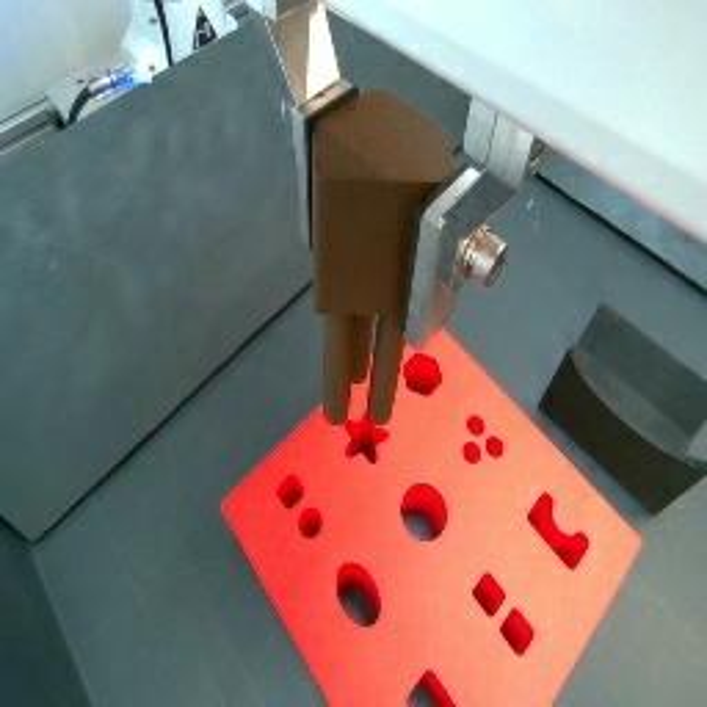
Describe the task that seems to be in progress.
Inserting a pronged peg into a matching-hole board.
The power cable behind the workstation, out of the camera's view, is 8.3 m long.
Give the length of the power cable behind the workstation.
The power cable is 8.3 m long.
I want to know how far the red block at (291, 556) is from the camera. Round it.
31 centimetres
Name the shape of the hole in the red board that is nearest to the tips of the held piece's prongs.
A star.
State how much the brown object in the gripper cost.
The photo doesn't show what the brown object cost, so I can't tell.
